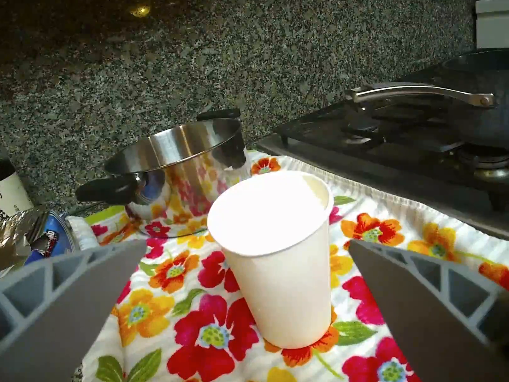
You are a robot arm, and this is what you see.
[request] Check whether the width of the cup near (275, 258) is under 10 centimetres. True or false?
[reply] true
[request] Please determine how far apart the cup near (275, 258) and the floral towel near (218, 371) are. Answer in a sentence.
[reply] As the crow flies, the cup near (275, 258) to the floral towel near (218, 371) is 11 centimetres.
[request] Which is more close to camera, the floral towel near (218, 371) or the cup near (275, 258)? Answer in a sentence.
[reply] Of the floral towel near (218, 371) and the cup near (275, 258), the camera is closer to the cup.
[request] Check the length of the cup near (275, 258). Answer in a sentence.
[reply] The true length of the cup near (275, 258), not its pixel size, is 12 centimetres.
